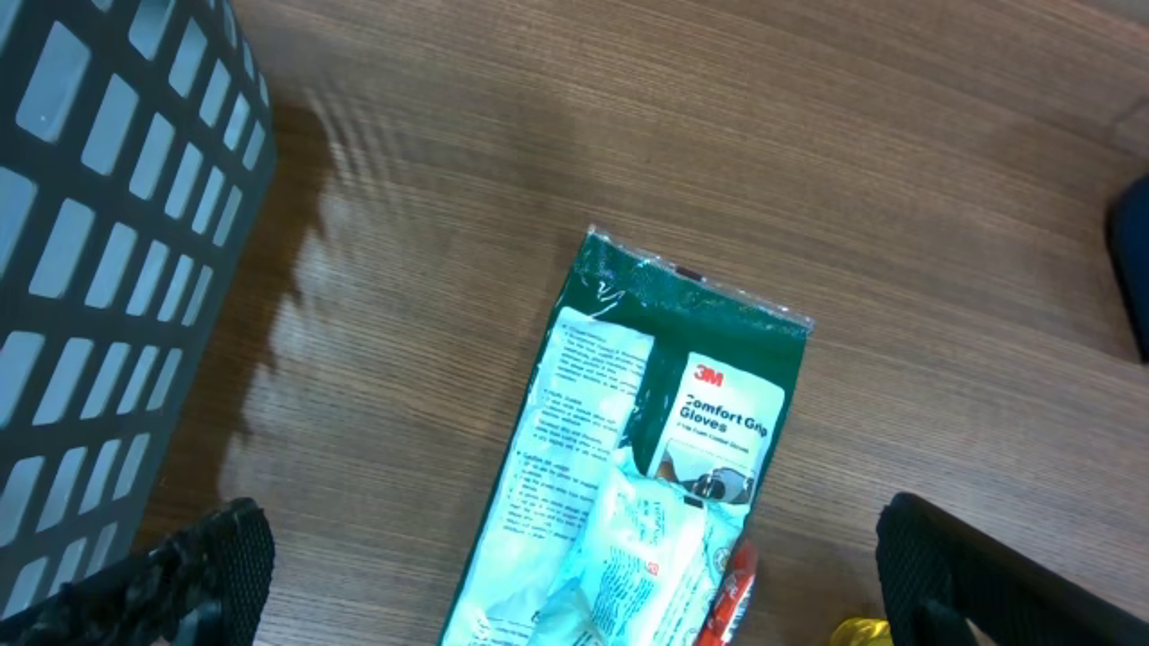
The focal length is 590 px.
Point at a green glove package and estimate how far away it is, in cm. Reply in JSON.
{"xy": [659, 392], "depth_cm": 29.9}
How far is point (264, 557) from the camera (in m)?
0.09
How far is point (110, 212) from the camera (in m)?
0.17
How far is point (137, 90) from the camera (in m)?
0.17
